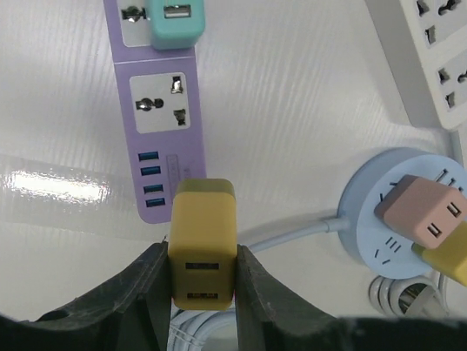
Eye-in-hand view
Query: does the gripper need to shift left to line up with the purple power strip
Reply YES or NO.
Result: YES.
Query: In the approach direction, what's the distance between the fingertips and the purple power strip, in m? Number only.
Result: 0.097
Query: Fingertips to the mustard-yellow plug, what's the distance, in m? Number only.
Result: 0.023
